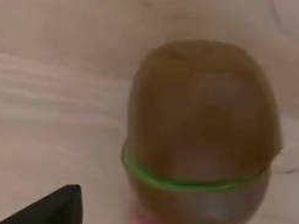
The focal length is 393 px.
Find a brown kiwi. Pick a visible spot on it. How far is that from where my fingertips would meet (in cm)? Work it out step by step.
Where the fingertips would meet: pixel (198, 200), depth: about 10.9 cm
Brown kiwi: pixel (199, 137), depth: about 11.0 cm
Forward = object depth - fingertip depth = 11.0 - 10.9 = 0.1 cm
Right of the fingertips: about 0.0 cm
Down from the fingertips: about -1.7 cm
Total distance = sqrt(forward^2 + right^2 + down^2) = sqrt(0.1^2 + 0.0^2 + (-1.7)^2) = 1.7 cm
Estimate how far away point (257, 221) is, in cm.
17.2
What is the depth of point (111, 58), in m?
0.15
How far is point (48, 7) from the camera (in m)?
0.14
